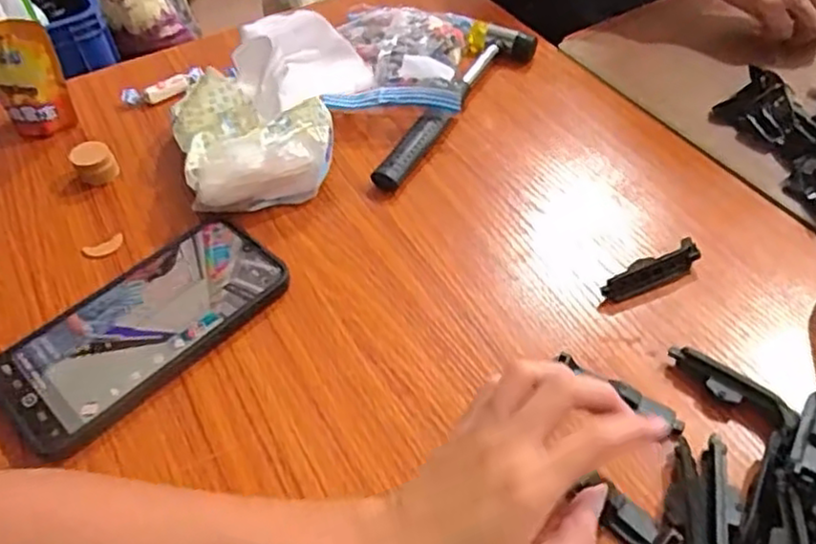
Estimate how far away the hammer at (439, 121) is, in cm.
57.2
